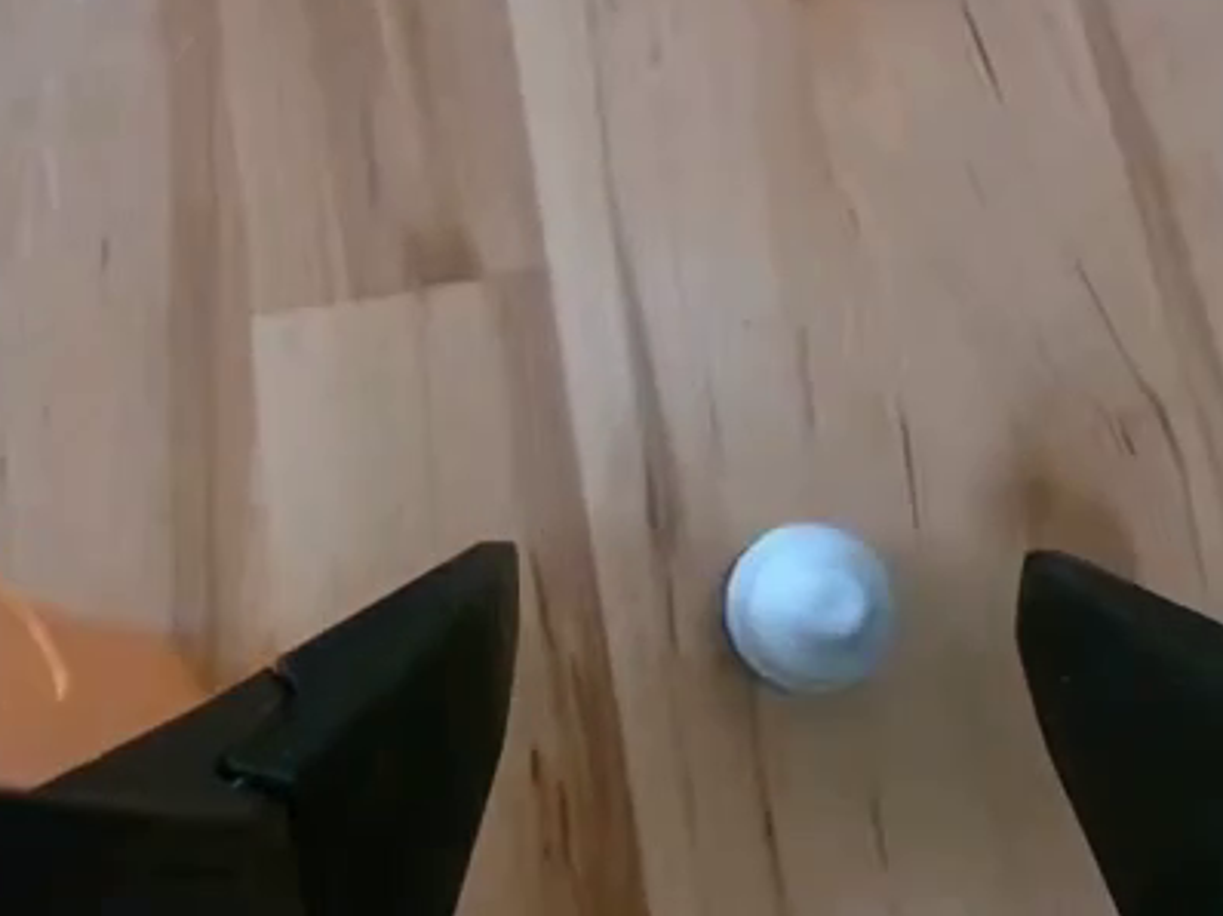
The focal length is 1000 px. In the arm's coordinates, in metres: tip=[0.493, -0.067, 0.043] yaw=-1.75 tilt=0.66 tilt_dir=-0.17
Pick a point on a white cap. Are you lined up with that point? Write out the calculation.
White cap: pixel (809, 613)
Spot straight below the gripper: (791, 600)
Offset right in the picture ≈ 0.002 m
Offset up in the picture ≈ -0.003 m
Picture right, in the arm's axes = (cos(yaw), sin(yaw)) = (cos(-1.75), sin(-1.75)) = (-0.178, -0.984)
Picture up, in the arm's axes = (-sin(yaw), cos(yaw)) = (0.984, -0.178)
Move = offset right × picture right + offset up × picture up = 0.002 × (-0.178, -0.984) + (-0.003) × (0.984, -0.178) = (-0.003, -0.001) m
Target = tip + move = (0.493, -0.067) + (-0.003, -0.001) = (0.490, -0.068) m
Distance to move = √((-0.003)² + (-0.001)²) = 0.003 m
Lined up (within 0.02 m)? 0.003 < 0.02, so yes
